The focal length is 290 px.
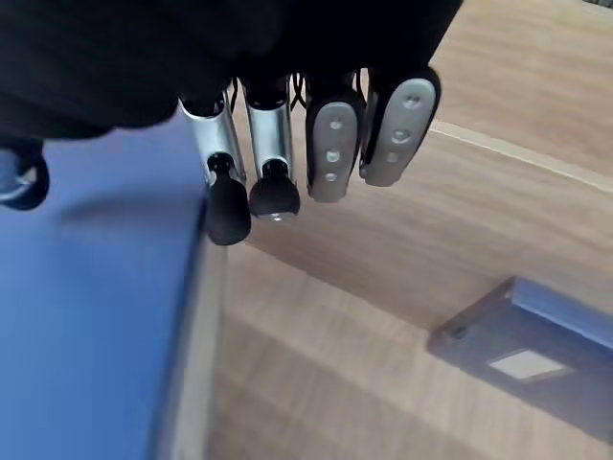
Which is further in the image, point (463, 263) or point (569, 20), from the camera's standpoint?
point (569, 20)

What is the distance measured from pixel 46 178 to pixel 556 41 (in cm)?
65.8

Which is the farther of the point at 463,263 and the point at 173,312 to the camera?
the point at 463,263

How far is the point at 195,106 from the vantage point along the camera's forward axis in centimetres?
8.2

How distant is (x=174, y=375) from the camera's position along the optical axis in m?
0.11

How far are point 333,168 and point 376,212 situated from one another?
0.768ft

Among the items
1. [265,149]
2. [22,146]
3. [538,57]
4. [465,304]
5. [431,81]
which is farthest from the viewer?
[538,57]

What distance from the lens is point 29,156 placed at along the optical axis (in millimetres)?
117

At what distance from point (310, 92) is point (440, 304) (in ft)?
1.26

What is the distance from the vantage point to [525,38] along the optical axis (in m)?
0.45

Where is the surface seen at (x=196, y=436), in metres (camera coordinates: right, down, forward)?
(-0.046, 0.090, 0.133)

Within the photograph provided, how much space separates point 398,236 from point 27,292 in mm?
310

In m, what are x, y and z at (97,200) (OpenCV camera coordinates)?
(-0.102, -0.020, 0.148)

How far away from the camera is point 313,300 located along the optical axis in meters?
0.53

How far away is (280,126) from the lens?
0.09 meters

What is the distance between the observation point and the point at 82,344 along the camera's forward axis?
11.4 centimetres

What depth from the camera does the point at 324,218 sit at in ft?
1.23

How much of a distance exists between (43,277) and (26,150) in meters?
0.05

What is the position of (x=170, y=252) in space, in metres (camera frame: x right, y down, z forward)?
(-0.060, 0.005, 0.138)

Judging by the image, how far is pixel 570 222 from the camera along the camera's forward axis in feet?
0.74

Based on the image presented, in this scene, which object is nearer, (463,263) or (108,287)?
(108,287)

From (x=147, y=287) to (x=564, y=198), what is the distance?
28.5cm

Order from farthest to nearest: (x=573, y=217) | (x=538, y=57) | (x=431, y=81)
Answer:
(x=538, y=57) → (x=573, y=217) → (x=431, y=81)
